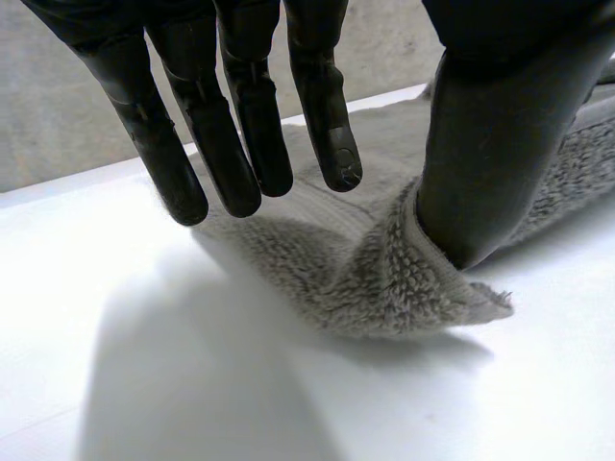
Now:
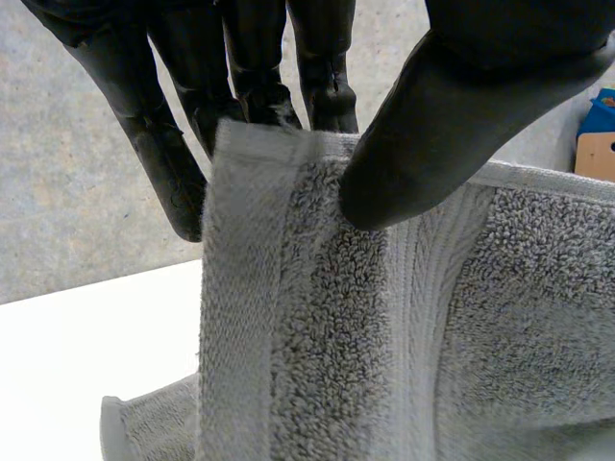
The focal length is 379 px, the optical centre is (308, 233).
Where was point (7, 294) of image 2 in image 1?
[91, 160]
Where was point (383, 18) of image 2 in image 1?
out of view
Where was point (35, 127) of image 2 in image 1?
out of view
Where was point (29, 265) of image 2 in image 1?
[105, 131]
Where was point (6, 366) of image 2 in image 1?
[98, 206]
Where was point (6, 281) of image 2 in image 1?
[88, 148]
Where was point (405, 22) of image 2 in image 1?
out of view
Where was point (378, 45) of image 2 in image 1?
out of view
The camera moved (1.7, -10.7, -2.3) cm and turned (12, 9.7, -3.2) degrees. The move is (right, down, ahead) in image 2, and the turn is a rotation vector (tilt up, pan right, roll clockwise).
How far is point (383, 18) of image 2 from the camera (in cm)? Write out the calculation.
In image 1: out of view, so can't triangulate
Depth ≈ 81.0 cm
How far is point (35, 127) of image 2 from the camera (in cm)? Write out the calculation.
In image 1: out of view, so can't triangulate
Depth ≈ 53.3 cm
